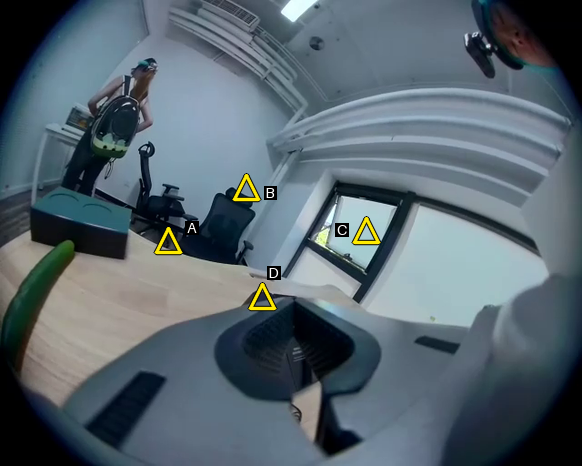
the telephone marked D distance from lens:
0.25 meters
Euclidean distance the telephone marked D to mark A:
1.79 meters
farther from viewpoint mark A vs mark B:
mark B
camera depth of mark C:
1.38 meters
